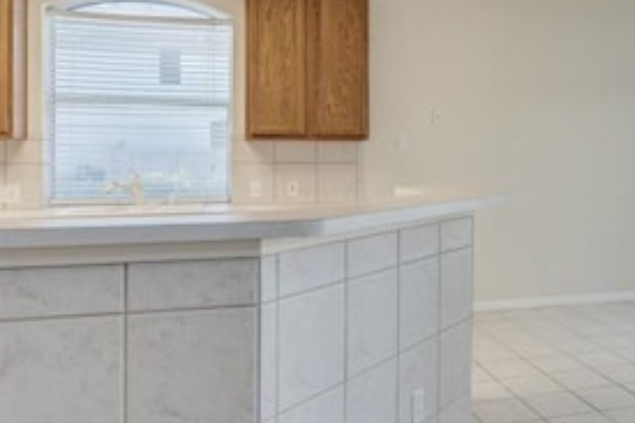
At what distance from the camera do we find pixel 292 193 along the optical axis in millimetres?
5168

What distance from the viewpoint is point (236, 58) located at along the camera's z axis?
200 inches

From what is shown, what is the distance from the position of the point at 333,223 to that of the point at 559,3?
14.6ft

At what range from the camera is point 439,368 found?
2.62 metres

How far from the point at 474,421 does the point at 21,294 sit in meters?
2.29

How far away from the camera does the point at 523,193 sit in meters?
5.48

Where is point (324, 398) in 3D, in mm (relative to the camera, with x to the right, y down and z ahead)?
(35, 513, 2029)

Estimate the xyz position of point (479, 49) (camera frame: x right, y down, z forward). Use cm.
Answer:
(128, -128, 533)

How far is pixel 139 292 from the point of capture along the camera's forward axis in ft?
5.54

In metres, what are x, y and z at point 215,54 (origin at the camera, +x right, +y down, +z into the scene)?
(-0.68, -1.12, 5.12)

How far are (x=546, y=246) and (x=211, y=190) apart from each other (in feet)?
8.65

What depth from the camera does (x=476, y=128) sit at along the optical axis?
17.6ft

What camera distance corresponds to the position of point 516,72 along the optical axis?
5391 millimetres

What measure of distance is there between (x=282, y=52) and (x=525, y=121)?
202 cm

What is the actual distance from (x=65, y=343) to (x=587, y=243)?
478 centimetres

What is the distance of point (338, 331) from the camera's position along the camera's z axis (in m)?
2.06

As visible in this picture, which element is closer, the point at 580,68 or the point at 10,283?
the point at 10,283

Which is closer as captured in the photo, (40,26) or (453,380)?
(453,380)

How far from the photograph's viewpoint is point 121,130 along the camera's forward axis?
5051mm

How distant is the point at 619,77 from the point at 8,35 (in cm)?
443

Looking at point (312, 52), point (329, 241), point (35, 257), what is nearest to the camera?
point (35, 257)

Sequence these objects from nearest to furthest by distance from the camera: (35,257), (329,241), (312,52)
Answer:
1. (35,257)
2. (329,241)
3. (312,52)

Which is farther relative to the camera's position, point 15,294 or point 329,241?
point 329,241
